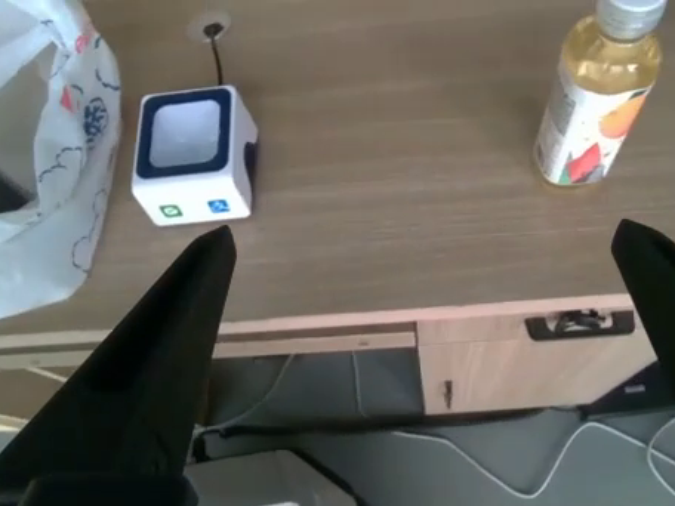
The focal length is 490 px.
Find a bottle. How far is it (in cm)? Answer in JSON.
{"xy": [610, 58], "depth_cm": 33.0}
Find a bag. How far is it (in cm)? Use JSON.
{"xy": [18, 52], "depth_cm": 45.4}
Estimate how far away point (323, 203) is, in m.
0.452
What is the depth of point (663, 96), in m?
0.488
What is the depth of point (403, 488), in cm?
100.7
